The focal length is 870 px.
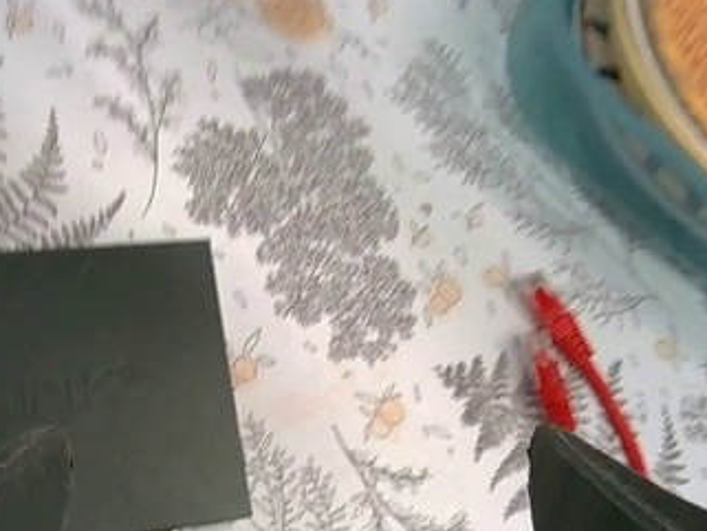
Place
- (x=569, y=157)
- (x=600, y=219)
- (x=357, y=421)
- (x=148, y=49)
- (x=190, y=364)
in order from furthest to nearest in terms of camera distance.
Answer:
(x=600, y=219), (x=569, y=157), (x=148, y=49), (x=357, y=421), (x=190, y=364)

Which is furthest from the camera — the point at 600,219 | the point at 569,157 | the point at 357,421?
the point at 600,219

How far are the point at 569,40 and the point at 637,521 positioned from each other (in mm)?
265

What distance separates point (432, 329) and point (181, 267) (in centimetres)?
11.1

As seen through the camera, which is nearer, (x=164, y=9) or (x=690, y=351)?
(x=164, y=9)

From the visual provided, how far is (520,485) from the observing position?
34.8cm

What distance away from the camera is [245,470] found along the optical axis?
287mm

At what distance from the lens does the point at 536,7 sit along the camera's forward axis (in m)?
0.336

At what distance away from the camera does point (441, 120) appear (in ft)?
1.303

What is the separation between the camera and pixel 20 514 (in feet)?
0.384

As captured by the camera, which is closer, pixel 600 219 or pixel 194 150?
pixel 194 150

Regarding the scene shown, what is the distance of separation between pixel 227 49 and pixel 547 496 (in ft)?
0.917

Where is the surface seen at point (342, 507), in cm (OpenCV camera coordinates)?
(-0.4, 9.1, 31.9)

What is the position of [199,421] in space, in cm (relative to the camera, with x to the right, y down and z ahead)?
(-5.2, 5.3, 28.8)

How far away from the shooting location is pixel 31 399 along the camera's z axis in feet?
0.890

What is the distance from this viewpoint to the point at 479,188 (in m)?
0.391

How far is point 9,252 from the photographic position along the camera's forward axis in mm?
285

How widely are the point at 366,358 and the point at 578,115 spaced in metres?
0.128

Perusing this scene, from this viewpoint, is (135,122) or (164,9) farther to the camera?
(164,9)

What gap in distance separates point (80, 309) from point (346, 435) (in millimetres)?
111

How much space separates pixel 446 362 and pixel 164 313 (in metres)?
0.121

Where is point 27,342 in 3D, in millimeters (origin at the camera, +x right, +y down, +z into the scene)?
(-107, 25, 277)

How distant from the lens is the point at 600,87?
0.333 meters
